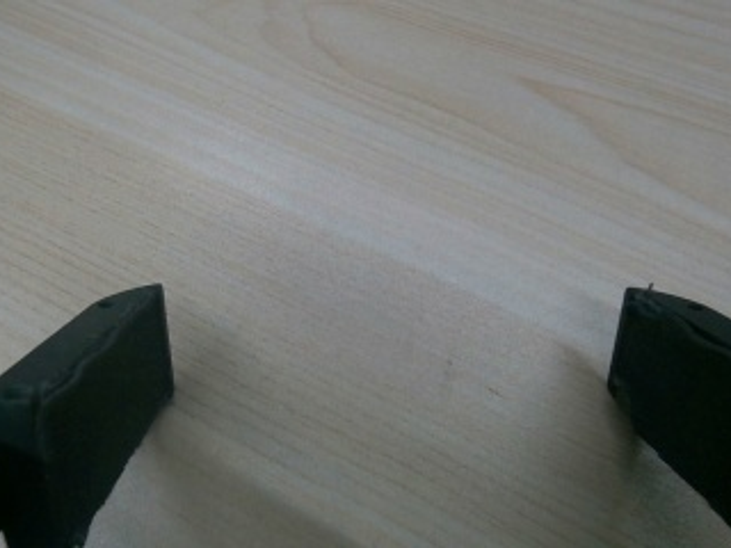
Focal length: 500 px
The camera sees the point at x=508, y=526 at a depth of 9 cm.
The nearer to the camera, of the point at x=55, y=266 and the point at x=78, y=49, is the point at x=55, y=266.
A straight line from the point at x=78, y=49 to the point at x=597, y=129 would be 15 cm long.
How much farther the point at x=458, y=26 is than the point at x=327, y=272 from the camera: 4 cm.
In this image, the depth of the point at x=138, y=494 is roughly 9 cm.
Along the camera's viewing axis, the point at x=597, y=129 is 14 cm out.
